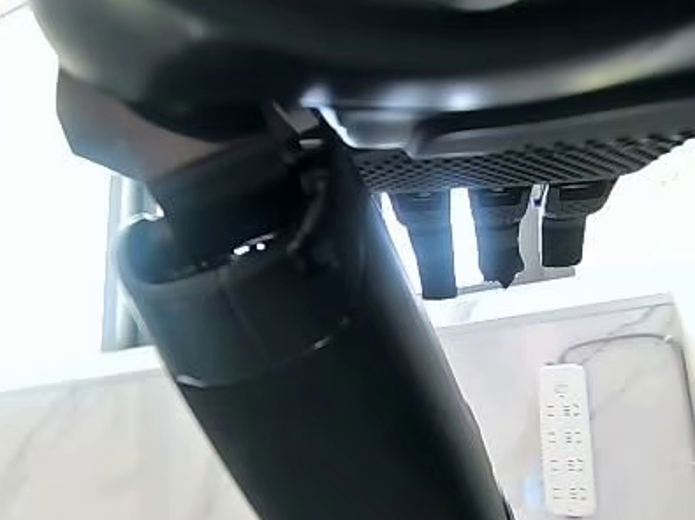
Prompt: Looking at this photo, what's the depth of the point at column 519, row 181, in centimetres? No need to be exact.
Response: 9

Prompt: Give an estimate of the distance between the point at column 449, row 517 and the point at column 532, row 429. Give it in centimetres. No need to be exact.
Response: 76

Prompt: Let me know how far beyond the point at column 215, row 118 the point at column 532, row 429 sits along the viewing direction. Give it in centimetres. No need to be exact.
Response: 69

Prompt: For the log: distance between the point at column 303, row 166 and the point at column 215, row 118, in centimetres? No need to be exact.
Response: 1

Prompt: Check whether the point at column 428, row 487 lies at a greater depth than the point at column 604, row 371.
Response: No

